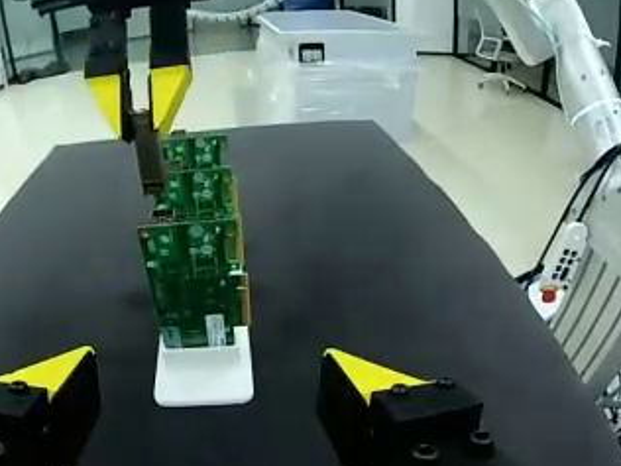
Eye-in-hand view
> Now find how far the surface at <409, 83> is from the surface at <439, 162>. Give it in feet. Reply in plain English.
Somewhere around 1.8 ft.
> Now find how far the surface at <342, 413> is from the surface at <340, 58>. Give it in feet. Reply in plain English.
Somewhere around 8.0 ft.
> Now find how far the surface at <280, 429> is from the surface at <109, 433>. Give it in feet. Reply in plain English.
Somewhere around 0.4 ft.
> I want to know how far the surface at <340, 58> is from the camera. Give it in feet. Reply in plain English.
Estimated at 7.5 ft.
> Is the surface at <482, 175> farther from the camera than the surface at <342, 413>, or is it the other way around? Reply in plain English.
Probably the surface at <482, 175>.
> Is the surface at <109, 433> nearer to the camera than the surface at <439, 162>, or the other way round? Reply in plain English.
The closer one is the surface at <109, 433>.
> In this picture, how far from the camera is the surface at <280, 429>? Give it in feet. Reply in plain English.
Maybe 1.0 ft.
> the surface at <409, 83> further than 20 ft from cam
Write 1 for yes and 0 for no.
0
